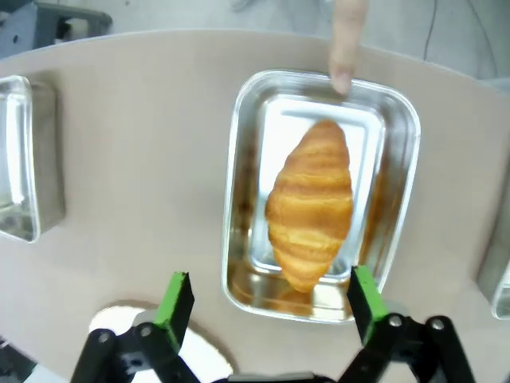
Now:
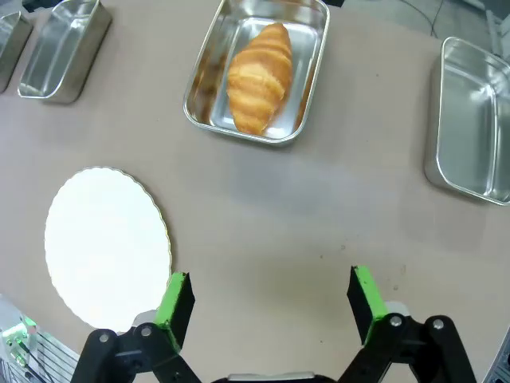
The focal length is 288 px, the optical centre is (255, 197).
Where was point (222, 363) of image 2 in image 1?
out of view
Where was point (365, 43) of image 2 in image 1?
[444, 128]
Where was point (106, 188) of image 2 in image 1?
hidden
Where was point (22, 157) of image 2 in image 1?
[27, 270]
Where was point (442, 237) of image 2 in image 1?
[478, 324]
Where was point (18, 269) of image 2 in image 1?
[70, 362]
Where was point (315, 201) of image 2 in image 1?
hidden
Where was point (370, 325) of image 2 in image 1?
on the gripper
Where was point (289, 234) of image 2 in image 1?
[344, 348]
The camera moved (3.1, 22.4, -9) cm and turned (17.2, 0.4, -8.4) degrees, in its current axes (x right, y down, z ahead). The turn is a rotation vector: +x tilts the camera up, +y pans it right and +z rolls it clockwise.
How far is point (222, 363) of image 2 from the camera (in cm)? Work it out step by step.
Match in image 1: out of view, so can't triangulate
Depth by eye ≈ 31.8 cm
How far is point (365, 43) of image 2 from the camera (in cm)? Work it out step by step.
Match in image 1: (444, 128)
Lens distortion: too large to triangulate
Depth by eye ≈ 31.1 cm
